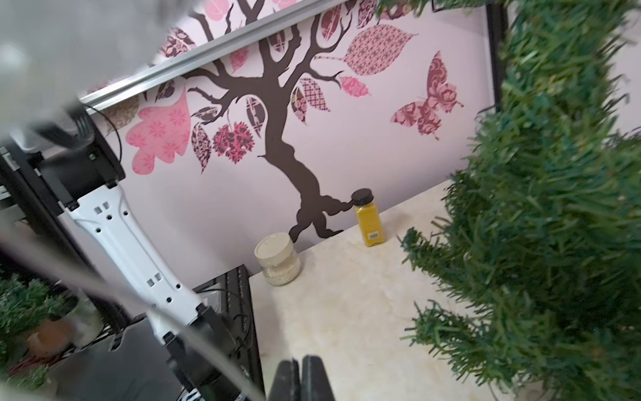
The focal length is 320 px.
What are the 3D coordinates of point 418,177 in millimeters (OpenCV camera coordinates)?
(245, -57, 830)

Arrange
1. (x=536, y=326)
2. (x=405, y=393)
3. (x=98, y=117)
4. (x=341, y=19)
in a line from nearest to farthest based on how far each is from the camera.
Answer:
1. (x=536, y=326)
2. (x=405, y=393)
3. (x=98, y=117)
4. (x=341, y=19)

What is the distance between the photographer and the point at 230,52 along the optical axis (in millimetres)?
614

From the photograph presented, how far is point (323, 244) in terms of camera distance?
2.419ft

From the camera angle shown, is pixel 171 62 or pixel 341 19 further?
pixel 341 19

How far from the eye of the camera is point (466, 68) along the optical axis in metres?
0.773

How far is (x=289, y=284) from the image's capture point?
0.662 meters

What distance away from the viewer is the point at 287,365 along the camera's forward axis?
0.288ft

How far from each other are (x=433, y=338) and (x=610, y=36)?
177 millimetres

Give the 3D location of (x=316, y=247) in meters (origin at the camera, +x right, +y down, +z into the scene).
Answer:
(-0.012, 0.099, 0.737)

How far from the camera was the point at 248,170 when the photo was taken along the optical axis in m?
0.701

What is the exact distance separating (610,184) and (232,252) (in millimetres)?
709

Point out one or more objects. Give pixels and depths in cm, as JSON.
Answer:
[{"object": "white jar", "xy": [276, 257], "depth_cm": 62.9}]

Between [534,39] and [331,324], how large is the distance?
470mm

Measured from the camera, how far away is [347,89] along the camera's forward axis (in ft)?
2.319

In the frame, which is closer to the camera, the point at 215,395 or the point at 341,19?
the point at 215,395

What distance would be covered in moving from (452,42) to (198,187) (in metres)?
0.649

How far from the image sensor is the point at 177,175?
660mm
